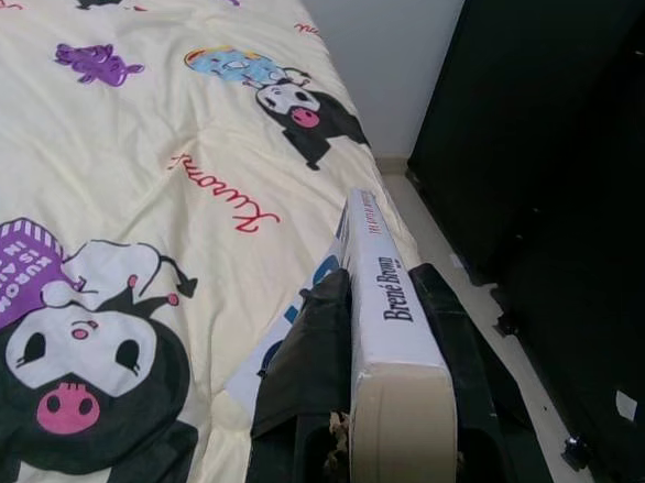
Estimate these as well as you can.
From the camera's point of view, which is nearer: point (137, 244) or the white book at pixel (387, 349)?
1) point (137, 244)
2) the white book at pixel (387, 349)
2)
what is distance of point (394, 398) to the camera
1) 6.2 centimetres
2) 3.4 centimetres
1)
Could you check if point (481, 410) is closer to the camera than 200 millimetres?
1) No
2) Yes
2)
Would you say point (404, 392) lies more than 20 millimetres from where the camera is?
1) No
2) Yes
2)
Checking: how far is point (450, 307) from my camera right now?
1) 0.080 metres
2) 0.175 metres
1)
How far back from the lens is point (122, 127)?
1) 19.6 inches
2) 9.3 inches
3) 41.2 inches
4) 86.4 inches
1)
